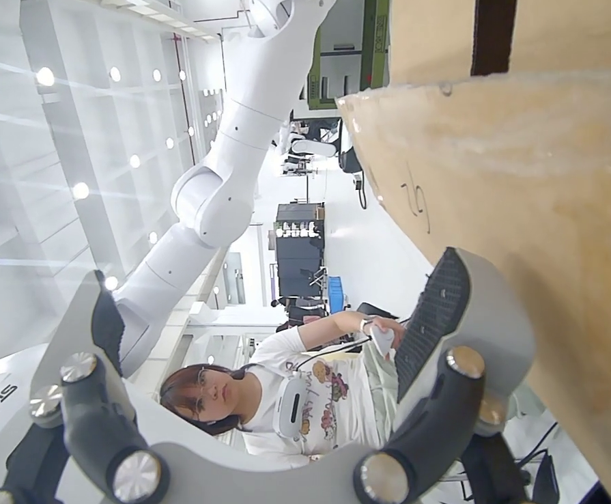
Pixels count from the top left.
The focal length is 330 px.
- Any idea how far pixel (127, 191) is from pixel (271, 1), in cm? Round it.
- 611 cm.
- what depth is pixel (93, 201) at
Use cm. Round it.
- 497 cm.
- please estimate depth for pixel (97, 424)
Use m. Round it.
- 0.06 m.
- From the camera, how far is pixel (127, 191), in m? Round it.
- 5.53 m.
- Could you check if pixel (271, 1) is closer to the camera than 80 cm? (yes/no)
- Yes.
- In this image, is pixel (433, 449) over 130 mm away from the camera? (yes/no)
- No.
